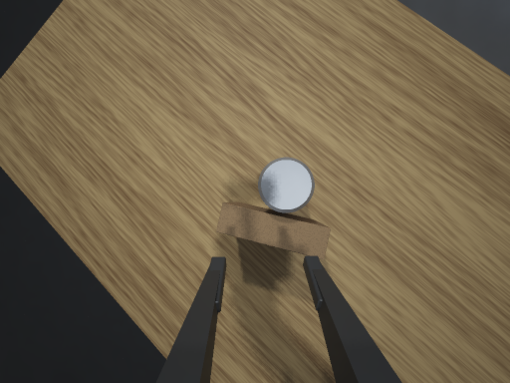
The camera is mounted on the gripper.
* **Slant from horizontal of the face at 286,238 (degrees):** 0
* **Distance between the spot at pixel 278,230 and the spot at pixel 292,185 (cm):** 6
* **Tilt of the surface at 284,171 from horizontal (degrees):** 0
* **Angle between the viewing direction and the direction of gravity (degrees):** 8
